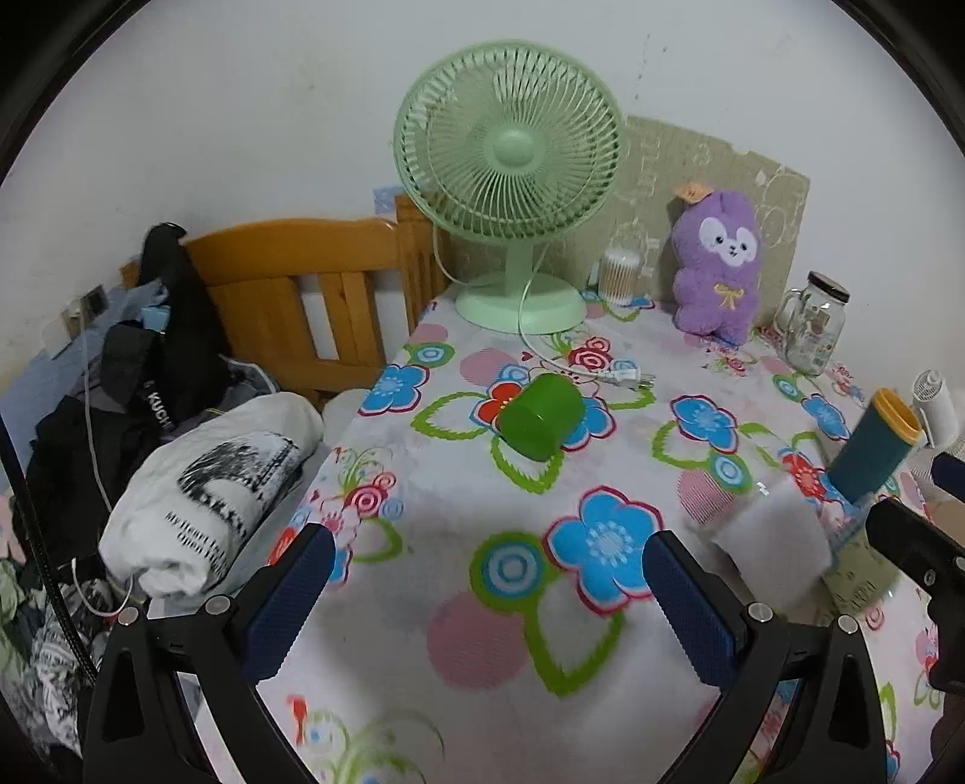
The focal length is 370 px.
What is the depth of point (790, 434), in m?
0.296
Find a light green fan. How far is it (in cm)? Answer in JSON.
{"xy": [507, 134], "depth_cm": 24.2}
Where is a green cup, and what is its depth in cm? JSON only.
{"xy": [544, 415], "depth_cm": 25.6}
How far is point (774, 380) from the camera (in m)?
0.370
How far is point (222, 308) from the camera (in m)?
0.637
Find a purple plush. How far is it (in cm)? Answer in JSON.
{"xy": [715, 240], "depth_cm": 37.2}
